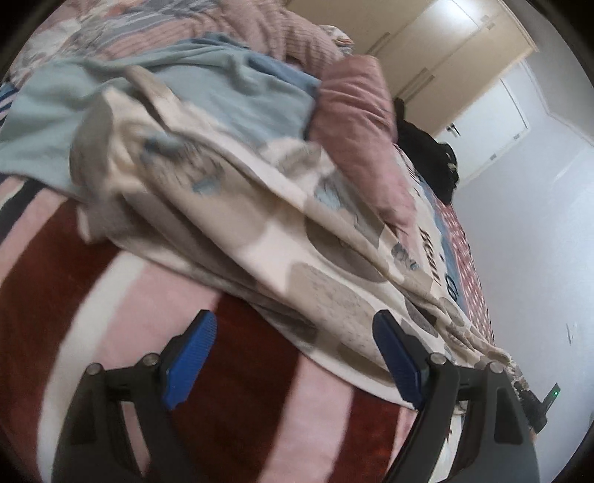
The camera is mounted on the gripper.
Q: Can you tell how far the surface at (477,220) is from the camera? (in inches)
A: 75 in.
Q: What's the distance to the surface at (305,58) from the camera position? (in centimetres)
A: 42 cm.
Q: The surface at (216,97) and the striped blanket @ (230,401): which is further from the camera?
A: The surface at (216,97).
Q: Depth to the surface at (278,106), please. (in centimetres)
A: 21 cm.
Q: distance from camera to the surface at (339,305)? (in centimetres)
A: 15 cm.
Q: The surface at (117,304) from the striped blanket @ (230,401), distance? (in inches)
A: 4 in.
